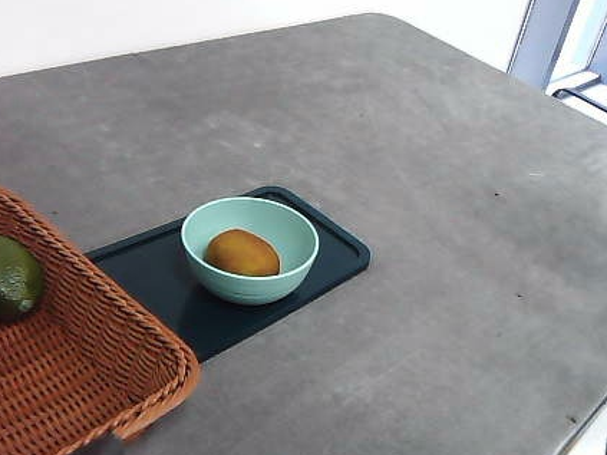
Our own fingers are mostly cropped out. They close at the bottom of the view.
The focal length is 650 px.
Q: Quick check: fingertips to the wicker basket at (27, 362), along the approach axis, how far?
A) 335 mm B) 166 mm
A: A) 335 mm
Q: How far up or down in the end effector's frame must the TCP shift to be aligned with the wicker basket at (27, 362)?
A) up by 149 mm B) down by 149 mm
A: B) down by 149 mm
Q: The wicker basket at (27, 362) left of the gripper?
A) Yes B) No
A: A) Yes
